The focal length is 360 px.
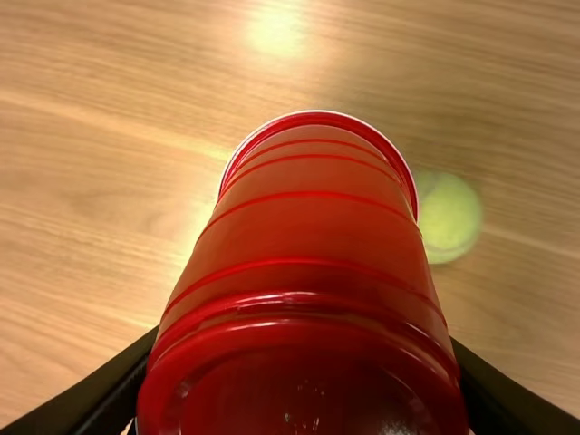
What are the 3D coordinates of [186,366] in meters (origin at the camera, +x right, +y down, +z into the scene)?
(-0.018, 0.026, 0.060)

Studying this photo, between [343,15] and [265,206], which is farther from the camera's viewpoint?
[343,15]

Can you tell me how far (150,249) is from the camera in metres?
0.30

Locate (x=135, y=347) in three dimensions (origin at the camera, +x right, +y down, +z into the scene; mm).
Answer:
(-32, 27, 71)

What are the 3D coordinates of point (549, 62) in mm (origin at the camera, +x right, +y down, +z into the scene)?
(189, -113, 259)

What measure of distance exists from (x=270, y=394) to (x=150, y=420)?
27 mm

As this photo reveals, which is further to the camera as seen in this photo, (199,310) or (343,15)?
(343,15)

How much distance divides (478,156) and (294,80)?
15.3 cm

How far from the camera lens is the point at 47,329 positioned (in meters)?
0.32

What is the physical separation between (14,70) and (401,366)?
1.190 ft

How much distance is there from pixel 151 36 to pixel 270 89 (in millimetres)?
102

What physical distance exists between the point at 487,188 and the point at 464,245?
0.05 meters

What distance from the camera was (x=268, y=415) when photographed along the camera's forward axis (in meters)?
0.06

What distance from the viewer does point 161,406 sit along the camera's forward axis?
2.63 inches

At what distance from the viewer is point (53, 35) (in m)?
0.28

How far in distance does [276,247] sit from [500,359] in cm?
31.0

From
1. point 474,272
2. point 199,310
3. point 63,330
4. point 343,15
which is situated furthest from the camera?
point 63,330

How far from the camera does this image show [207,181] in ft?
0.94

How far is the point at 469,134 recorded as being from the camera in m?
0.27

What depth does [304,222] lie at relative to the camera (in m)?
0.07

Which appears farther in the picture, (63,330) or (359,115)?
(63,330)

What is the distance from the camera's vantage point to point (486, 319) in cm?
28.9

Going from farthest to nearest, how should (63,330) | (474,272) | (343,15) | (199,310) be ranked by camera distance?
(63,330) → (474,272) → (343,15) → (199,310)
